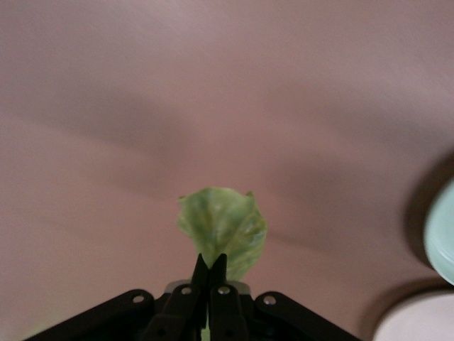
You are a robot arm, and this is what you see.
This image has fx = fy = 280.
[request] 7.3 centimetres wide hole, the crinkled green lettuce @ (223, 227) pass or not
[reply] Yes.
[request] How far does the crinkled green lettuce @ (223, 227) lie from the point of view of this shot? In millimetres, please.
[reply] 158
